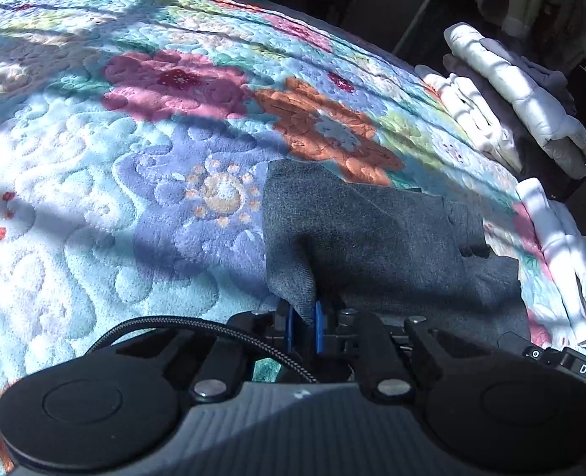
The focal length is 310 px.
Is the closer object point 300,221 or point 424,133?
point 300,221

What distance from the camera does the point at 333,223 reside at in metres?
0.172

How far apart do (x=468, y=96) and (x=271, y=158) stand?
579 millimetres

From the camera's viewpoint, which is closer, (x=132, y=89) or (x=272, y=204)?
(x=272, y=204)

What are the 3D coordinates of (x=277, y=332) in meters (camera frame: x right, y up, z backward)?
(-0.005, -0.033, -0.105)

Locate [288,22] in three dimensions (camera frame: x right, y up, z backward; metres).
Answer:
(-0.012, 0.444, -0.535)

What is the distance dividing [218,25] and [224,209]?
38.4cm

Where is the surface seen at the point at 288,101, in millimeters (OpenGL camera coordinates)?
(-5, 147, -313)

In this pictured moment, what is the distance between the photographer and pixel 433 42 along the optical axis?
0.971 metres

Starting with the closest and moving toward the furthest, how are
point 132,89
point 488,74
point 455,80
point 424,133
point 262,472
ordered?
point 262,472, point 132,89, point 424,133, point 488,74, point 455,80

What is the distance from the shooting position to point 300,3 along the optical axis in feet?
2.897

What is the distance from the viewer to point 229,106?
26.2 cm

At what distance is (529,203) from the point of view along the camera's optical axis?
0.442m

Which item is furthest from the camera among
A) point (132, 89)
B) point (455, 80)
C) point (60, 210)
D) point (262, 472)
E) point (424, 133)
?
point (455, 80)

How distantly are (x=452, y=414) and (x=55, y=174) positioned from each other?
0.224 meters

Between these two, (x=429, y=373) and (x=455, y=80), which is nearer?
(x=429, y=373)

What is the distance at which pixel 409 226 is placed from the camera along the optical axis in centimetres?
19.8

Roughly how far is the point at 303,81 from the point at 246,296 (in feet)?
0.994

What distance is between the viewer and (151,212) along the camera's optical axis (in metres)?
0.171

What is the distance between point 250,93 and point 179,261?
0.209 meters

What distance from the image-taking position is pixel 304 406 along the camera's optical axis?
0.185 ft

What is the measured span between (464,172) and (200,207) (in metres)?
0.402

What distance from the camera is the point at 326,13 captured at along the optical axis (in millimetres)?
925
